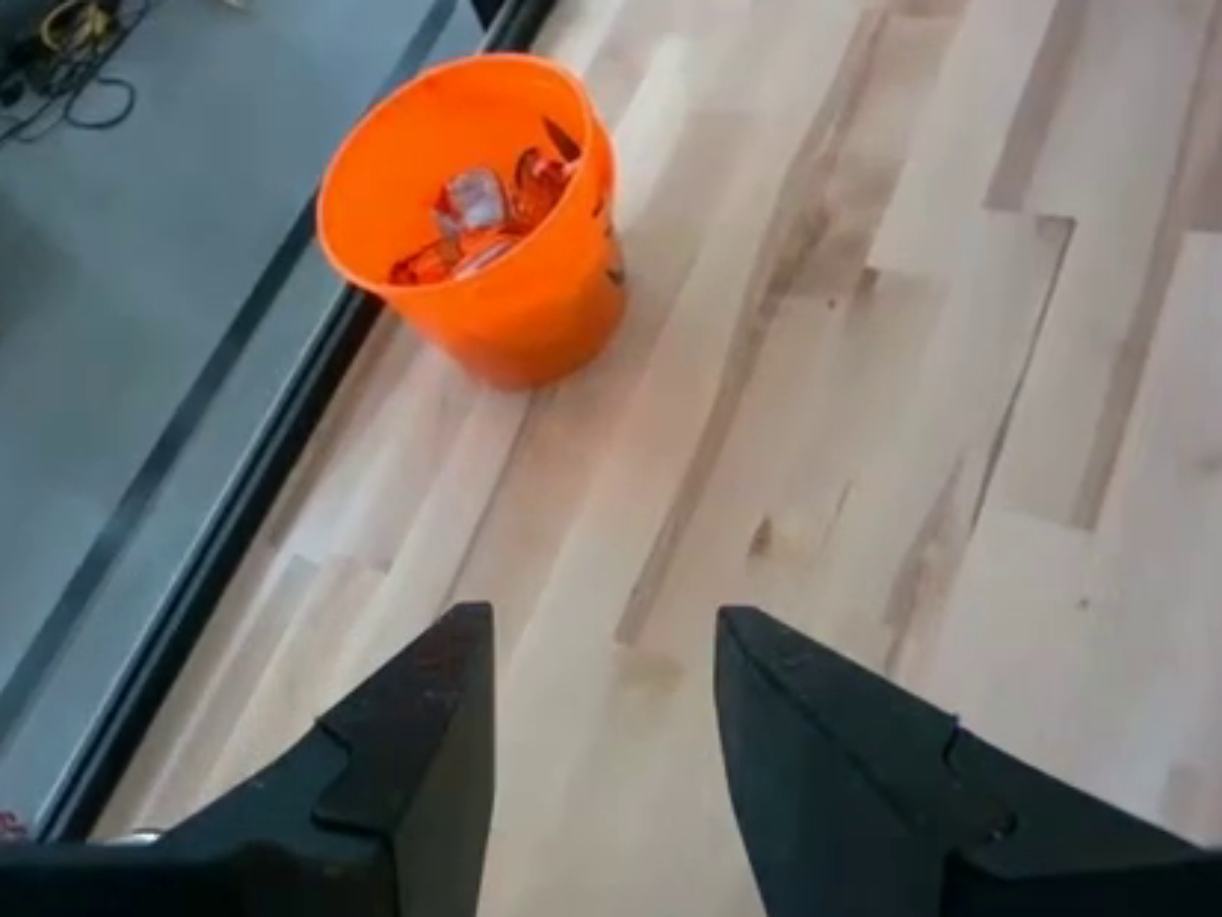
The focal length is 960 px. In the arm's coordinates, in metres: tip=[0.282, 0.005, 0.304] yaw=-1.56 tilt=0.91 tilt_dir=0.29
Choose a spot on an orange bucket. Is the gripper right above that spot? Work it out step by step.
Orange bucket: pixel (522, 317)
Where the gripper would land: (823, 908)
Error right in the image ≈ -0.097 m
Error up in the image ≈ 0.260 m
Image right, in the arm's axes = (cos(yaw), sin(yaw)) = (cos(-1.56), sin(-1.56)) = (0.011, -1.000)
Image up, in the arm's axes = (-sin(yaw), cos(yaw)) = (1.000, 0.011)
Move = error right · image right + error up · image up = -0.097 · (0.011, -1.000) + 0.260 · (1.000, 0.011) = (0.259, 0.100) m
Target = tip + move = (0.282, 0.005) + (0.259, 0.100) = (0.541, 0.105) m
Distance to move = √(0.259² + 0.100²) = 0.278 m
Lined up (within 0.02 m)? 0.278 ≥ 0.02, so no
